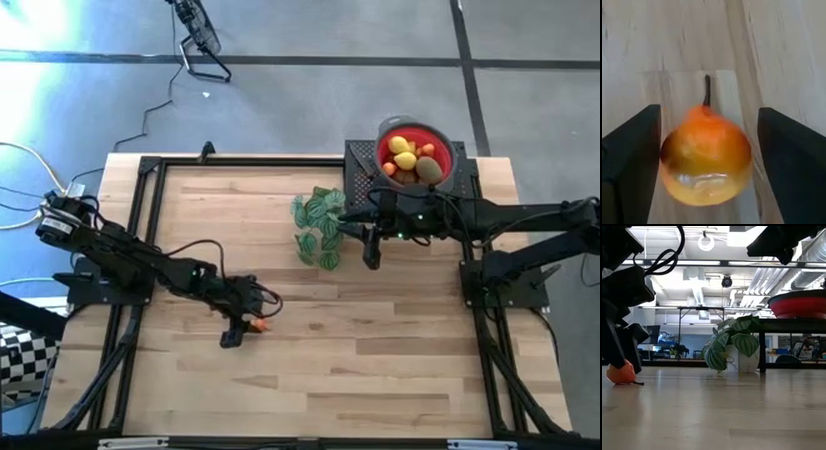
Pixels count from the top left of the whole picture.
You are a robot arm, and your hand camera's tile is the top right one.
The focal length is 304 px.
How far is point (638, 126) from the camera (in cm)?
8.8
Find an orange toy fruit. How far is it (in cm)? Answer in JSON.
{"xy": [708, 159], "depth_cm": 9.3}
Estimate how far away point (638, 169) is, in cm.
7.6
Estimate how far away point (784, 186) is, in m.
0.085
